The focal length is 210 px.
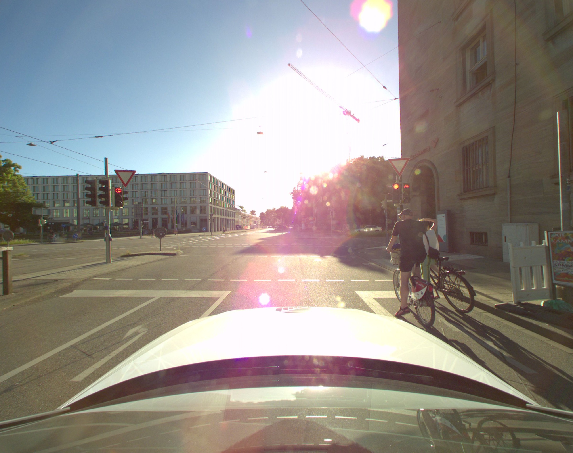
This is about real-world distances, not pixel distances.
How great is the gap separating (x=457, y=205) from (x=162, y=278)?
12145mm

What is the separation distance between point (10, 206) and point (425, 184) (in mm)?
59839

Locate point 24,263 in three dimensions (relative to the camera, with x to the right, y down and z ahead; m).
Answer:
(-13.02, 1.83, 10.51)

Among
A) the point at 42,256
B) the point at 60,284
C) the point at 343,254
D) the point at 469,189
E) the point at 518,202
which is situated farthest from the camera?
the point at 42,256

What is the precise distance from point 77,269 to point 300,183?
45962 millimetres

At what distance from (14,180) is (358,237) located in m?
56.6

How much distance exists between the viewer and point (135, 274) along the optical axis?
7.09 metres

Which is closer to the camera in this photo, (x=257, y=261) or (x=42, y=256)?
(x=257, y=261)

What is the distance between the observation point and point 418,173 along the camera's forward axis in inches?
517

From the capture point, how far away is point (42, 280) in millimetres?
6262

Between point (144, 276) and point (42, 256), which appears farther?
point (42, 256)

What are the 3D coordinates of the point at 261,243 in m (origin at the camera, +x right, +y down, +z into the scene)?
(-2.69, 1.63, 19.73)

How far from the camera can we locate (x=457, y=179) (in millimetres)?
9667

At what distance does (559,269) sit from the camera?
11.4ft

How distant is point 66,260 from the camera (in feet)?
35.9

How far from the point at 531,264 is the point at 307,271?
5.19 meters

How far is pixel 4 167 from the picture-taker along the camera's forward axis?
41.2 meters

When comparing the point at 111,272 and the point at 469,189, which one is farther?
the point at 469,189

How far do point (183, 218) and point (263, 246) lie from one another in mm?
69767

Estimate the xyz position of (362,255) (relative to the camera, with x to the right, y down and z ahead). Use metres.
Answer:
(3.82, 1.57, 11.34)

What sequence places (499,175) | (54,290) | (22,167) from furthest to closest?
1. (22,167)
2. (499,175)
3. (54,290)

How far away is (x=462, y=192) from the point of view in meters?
9.30

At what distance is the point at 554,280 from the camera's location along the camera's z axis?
142 inches
